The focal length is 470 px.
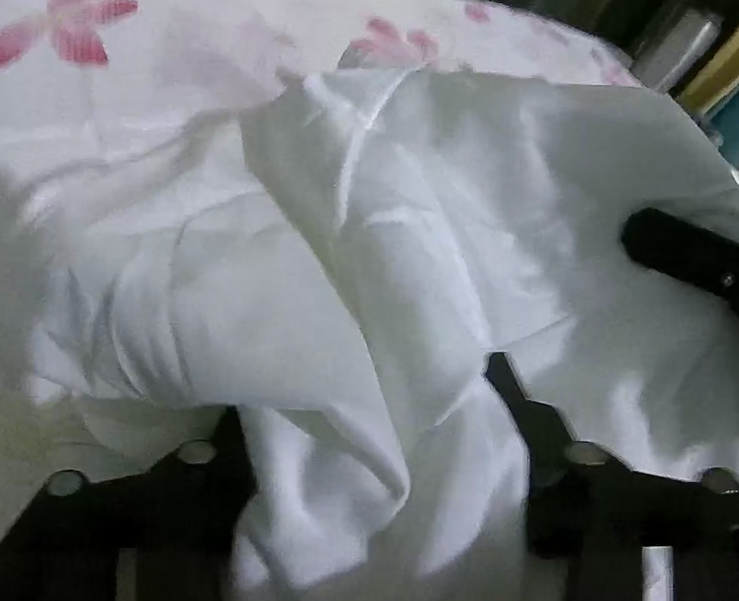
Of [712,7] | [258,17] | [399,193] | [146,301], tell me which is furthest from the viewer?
[712,7]

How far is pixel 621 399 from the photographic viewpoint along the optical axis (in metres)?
0.138

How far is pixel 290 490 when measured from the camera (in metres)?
0.087

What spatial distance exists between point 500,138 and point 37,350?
5.97 inches

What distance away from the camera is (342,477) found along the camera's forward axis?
0.090 m

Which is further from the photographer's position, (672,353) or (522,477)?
(672,353)

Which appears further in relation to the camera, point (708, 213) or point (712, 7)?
point (712, 7)

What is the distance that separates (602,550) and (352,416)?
56 millimetres

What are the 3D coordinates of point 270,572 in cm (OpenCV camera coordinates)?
(-1.9, 5.2, 7.6)

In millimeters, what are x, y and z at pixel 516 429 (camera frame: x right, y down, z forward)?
(30, 28, 93)

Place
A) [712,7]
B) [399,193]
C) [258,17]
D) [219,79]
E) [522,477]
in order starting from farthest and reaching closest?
[712,7] > [258,17] > [219,79] > [399,193] > [522,477]

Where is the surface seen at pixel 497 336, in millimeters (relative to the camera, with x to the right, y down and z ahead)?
(39, 11, 139)

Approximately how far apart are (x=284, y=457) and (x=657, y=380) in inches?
4.93

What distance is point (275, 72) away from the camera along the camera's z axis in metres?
0.223

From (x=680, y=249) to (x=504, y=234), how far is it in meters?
0.060

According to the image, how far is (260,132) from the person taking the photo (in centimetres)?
14.7

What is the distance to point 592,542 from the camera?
5.9cm

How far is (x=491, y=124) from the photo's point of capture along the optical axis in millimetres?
139

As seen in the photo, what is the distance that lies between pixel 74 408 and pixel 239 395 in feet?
0.166

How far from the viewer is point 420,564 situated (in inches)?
3.04

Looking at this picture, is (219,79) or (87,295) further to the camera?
(219,79)

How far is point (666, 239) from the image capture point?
128mm

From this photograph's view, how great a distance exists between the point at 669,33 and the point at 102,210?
708 mm
